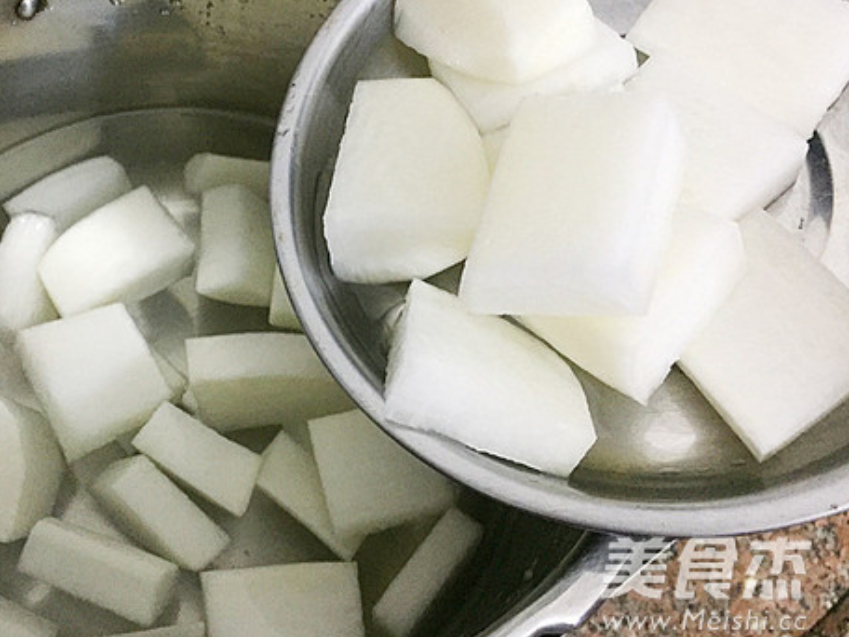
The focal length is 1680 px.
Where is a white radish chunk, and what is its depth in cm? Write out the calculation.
Position in the image: (578, 207)
Edges: (509, 313), (648, 97)
Apparent size = sqrt((648 - 509)^2 + (313 - 97)^2) = 257 px
Real size: about 6.0 cm
Depth = focal length * real size / apparent size = 1680 * 6.0 / 257 = 39.2 cm
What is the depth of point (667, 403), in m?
0.426
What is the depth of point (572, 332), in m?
0.410
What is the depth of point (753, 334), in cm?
41.4
